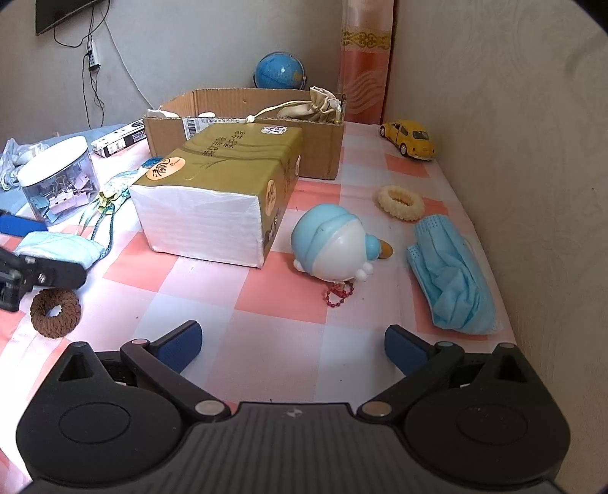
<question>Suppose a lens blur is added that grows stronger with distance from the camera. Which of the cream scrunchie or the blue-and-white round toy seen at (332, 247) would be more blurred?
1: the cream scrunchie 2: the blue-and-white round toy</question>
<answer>1</answer>
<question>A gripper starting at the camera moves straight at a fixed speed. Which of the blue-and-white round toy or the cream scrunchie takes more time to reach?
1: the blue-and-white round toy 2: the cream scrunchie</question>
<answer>2</answer>
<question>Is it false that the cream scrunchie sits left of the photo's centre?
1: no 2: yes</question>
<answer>2</answer>
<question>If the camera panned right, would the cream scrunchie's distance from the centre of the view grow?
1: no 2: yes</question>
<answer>1</answer>
